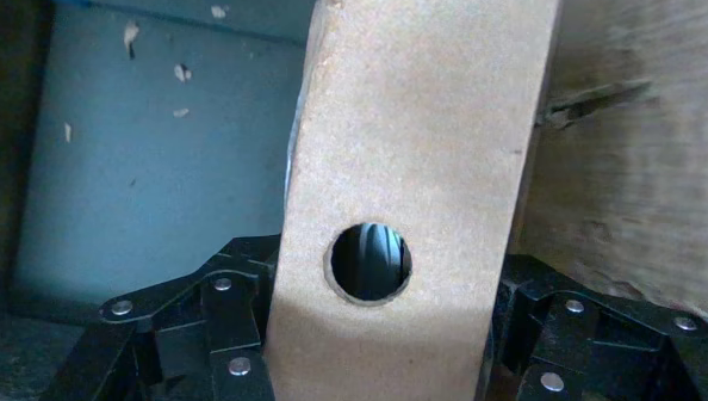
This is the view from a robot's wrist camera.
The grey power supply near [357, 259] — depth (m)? I don't see any grey power supply in this image.
